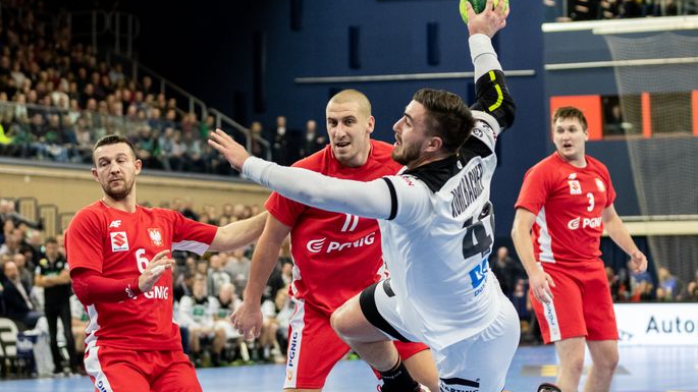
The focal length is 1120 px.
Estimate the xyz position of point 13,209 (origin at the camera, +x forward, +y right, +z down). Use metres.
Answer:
(18.38, -5.54, 0.22)

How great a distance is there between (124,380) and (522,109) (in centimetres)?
2520

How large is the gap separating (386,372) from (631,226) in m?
19.4

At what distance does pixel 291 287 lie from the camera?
258 inches

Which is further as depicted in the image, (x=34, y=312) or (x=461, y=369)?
(x=34, y=312)

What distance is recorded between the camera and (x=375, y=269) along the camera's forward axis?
6466 mm

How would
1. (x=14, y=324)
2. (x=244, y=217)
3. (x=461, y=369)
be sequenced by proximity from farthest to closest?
(x=244, y=217), (x=14, y=324), (x=461, y=369)

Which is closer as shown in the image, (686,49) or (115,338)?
(115,338)

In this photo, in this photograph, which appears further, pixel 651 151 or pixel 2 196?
pixel 651 151

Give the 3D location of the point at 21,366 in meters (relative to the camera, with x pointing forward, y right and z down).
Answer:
(15.39, -4.52, 2.35)

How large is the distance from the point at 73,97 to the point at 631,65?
496 inches

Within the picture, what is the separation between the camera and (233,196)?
26.8m

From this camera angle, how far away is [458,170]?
5081 mm

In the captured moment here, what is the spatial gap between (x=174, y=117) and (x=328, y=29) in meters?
6.46

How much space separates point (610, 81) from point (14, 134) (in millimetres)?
13836

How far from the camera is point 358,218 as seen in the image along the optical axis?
6236mm

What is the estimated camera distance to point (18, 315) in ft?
50.7

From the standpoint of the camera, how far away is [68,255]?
5842mm

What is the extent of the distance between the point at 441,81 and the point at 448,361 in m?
26.0

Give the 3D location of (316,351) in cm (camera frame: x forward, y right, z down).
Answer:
(626, -18, 87)

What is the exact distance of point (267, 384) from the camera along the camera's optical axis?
1399 centimetres

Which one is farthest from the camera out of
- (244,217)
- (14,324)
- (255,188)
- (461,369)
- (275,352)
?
(255,188)

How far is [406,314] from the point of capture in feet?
17.3
